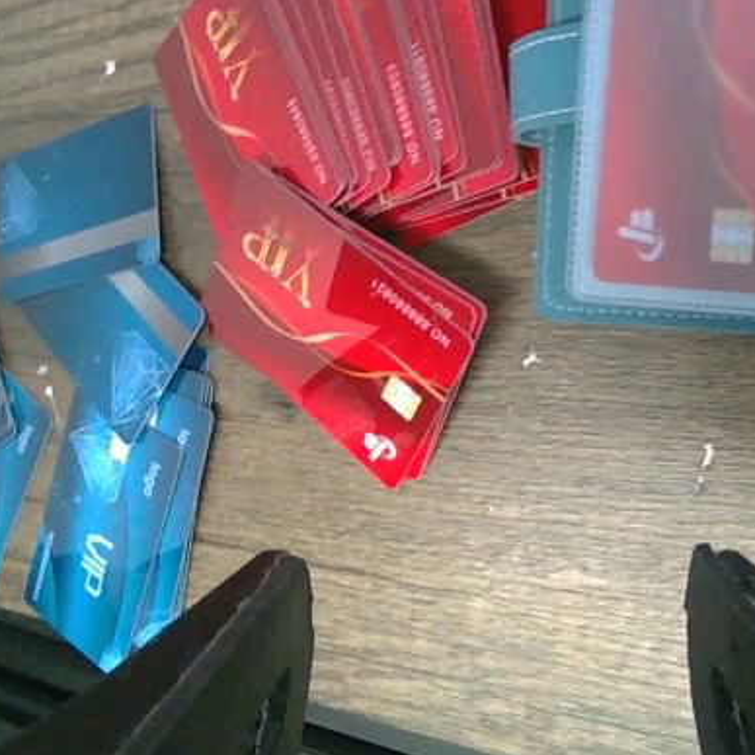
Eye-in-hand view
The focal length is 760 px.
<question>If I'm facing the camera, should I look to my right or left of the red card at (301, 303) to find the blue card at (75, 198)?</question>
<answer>Right</answer>
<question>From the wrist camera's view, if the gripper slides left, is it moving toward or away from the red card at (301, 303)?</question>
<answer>Toward</answer>
